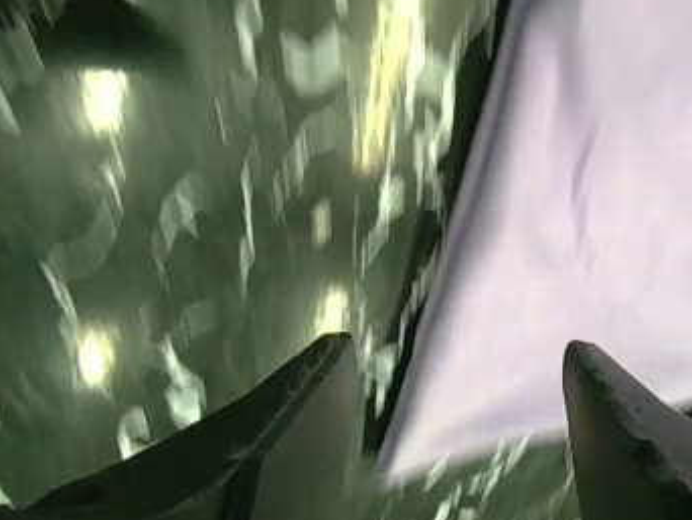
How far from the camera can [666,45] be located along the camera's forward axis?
22.1 cm

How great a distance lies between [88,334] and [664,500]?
0.168 metres

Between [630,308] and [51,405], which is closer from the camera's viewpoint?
[51,405]

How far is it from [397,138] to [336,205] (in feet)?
0.081

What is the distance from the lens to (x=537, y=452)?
36.5 cm

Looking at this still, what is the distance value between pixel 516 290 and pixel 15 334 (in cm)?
15.1

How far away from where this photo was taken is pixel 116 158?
184mm

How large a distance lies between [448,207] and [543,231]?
3.7 cm

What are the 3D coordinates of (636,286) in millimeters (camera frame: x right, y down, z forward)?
(113, 10, 295)

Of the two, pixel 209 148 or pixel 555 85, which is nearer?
pixel 209 148

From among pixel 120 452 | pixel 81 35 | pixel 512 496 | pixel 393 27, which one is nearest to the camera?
pixel 81 35

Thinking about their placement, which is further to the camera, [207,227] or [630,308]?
[630,308]

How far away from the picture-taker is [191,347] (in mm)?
229

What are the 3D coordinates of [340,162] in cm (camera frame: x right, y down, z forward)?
(-0.1, -2.5, 20.9)

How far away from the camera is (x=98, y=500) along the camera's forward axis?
74 mm

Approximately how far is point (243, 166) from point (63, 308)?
0.055 m

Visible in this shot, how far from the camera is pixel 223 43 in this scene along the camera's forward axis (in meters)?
0.176

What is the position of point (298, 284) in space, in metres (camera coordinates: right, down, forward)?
(-0.013, 0.007, 0.231)

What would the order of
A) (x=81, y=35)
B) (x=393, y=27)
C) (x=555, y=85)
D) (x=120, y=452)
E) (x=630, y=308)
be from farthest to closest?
(x=630, y=308) > (x=120, y=452) > (x=555, y=85) > (x=393, y=27) > (x=81, y=35)

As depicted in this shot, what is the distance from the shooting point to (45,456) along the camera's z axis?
23.1 centimetres

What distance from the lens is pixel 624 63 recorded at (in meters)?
0.218

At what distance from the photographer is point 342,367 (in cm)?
13.6

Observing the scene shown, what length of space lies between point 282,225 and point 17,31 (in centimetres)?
8.0
